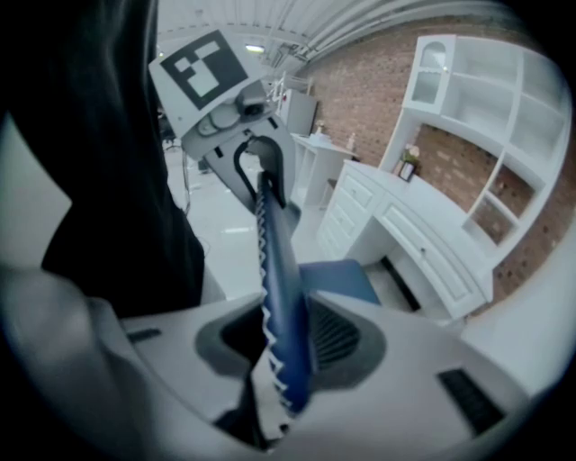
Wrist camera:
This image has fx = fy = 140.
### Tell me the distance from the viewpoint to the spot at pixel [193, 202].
Around 140.5 cm

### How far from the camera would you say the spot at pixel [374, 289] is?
Around 99.1 cm

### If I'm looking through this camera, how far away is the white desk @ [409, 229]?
Around 46.4 cm

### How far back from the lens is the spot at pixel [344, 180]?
Around 85.3 cm

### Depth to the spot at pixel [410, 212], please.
Around 45.6 cm

